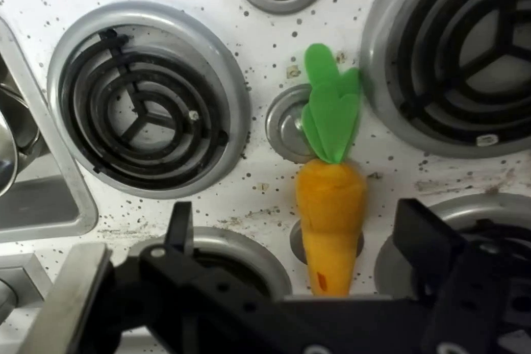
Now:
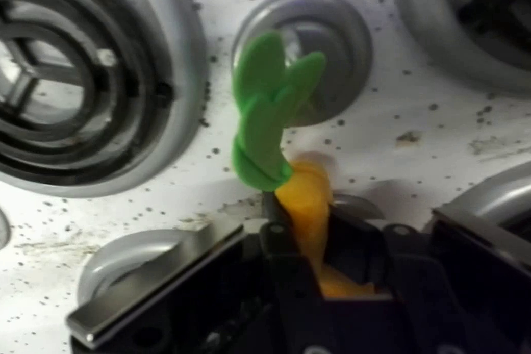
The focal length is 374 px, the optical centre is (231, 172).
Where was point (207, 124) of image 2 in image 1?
[245, 157]
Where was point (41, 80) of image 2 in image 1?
[147, 123]
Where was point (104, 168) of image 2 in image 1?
[176, 180]
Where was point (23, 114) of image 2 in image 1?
[131, 142]
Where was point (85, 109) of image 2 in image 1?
[173, 143]
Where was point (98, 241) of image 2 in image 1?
[157, 231]
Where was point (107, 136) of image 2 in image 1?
[184, 160]
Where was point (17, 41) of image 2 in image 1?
[140, 100]
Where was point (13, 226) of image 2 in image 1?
[100, 216]
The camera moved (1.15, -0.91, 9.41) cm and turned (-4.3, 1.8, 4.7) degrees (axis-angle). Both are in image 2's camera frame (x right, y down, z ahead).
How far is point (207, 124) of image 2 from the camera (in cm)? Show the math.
Same point in image 1: (245, 157)
Lens distortion: small
Corrected for the turn = (245, 157) rotated by (4.3, -1.8, -4.7) degrees = (231, 128)
Disparity in x = 231 - 207 = 24 px
Pixels from centre = 231 - 231 = 0 px
Depth = (focal length * move right - pixels from centre * move ahead) / disparity = (374 * 1.15 - 0 * 9.41) / 24 = (430.1 - 0) / 24 = 430.1 / 24 = 17.9 cm
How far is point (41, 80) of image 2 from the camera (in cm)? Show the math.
Same point in image 1: (147, 123)
Lens distortion: small
Corrected for the turn = (147, 123) rotated by (4.3, -1.8, -4.7) degrees = (128, 101)
Disparity in x = 128 - 41 = 87 px
Pixels from centre = 128 - 231 = -103 px
Depth = (focal length * move right - pixels from centre * move ahead) / disparity = (374 * 1.15 - (-103) * 9.41) / 87 = (430.1 - (-969.23)) / 87 = 1399.33 / 87 = 16.1 cm
